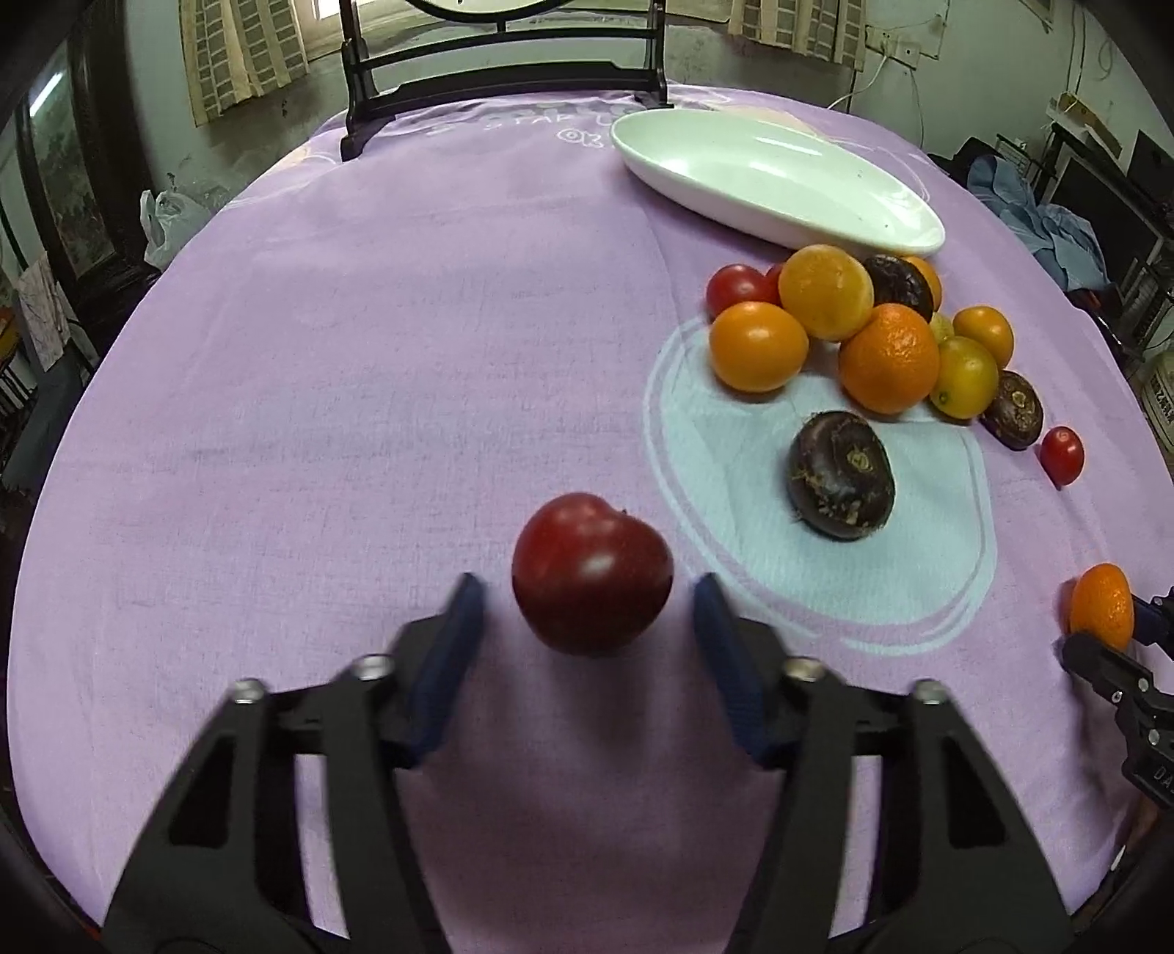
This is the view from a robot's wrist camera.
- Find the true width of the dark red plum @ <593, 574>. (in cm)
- Probably around 3.7 cm.
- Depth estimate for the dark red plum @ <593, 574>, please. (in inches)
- Depth: 3.6 in.
